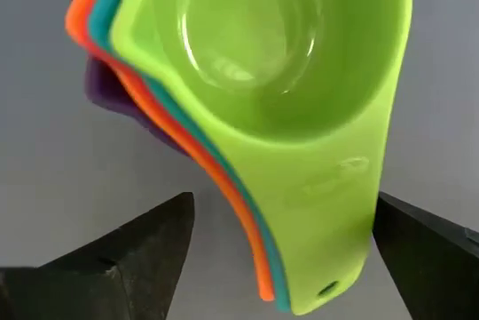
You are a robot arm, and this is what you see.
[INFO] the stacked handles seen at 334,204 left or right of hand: right
